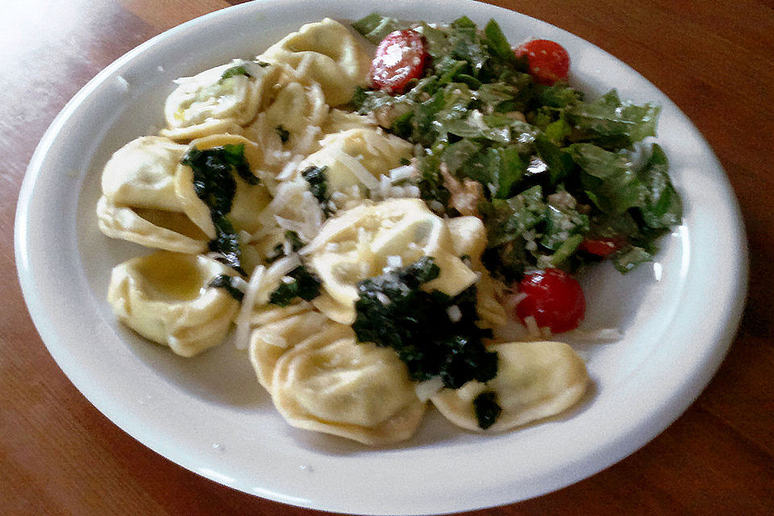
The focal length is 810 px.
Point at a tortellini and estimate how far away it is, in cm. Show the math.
Location: (376, 246)
Edge pixels: (309, 264), (451, 239)
Size in pixels = √((451 - 309)² + (264 - 239)²) = 144 px
Actual size ≈ 5.1 cm
Distance = focal length × actual size / size in pixels = 810 × 5.1 / 144 = 28.7 cm
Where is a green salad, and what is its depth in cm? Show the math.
Location: (522, 149)
Edge pixels: (353, 26), (655, 241)
Size in pixels = √((655 - 353)² + (241 - 26)²) = 371 px
Actual size ≈ 14.6 cm
Distance = focal length × actual size / size in pixels = 810 × 14.6 / 371 = 31.9 cm
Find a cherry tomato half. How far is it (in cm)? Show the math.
Location: (551, 300)
Edge pixels: (518, 284), (583, 315)
Size in pixels = √((583 - 518)² + (315 - 284)²) = 72 px
Actual size ≈ 2.6 cm
Distance = focal length × actual size / size in pixels = 810 × 2.6 / 72 = 29.2 cm
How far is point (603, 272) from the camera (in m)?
0.312
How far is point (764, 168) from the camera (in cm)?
35.3
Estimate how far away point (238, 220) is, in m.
0.305
